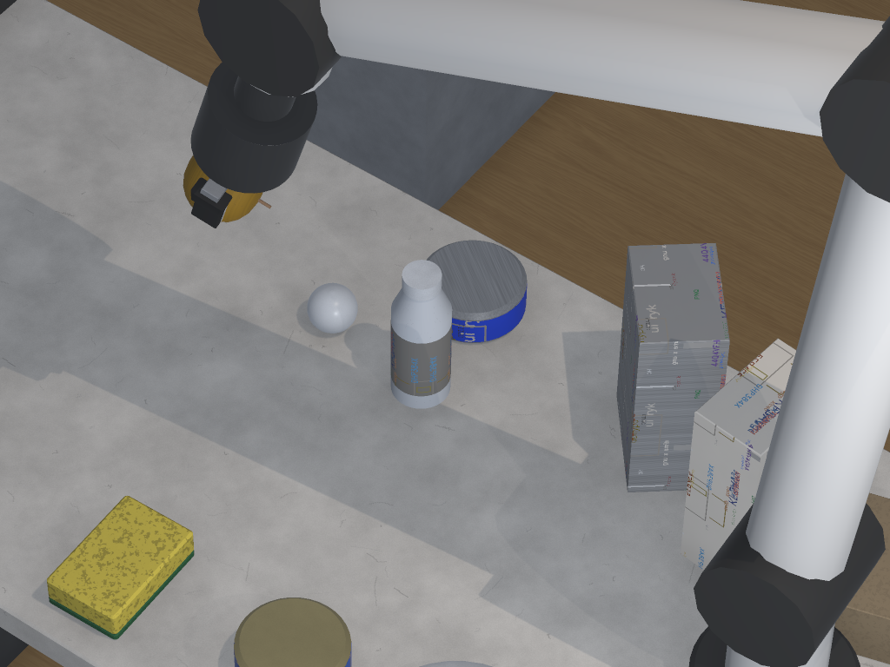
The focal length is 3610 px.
Estimate the camera's range to the can at pixel (x=481, y=289).
9.3 ft

Need depth of the sponge at pixel (x=121, y=567) from the camera.
8.7 ft

Okay, the surface at (x=302, y=326) versus the surface at (x=686, y=191): which one's closer to the camera?
the surface at (x=302, y=326)

Compute the depth of the bottle at pixel (x=421, y=338) in camera coordinates.
9.0 ft

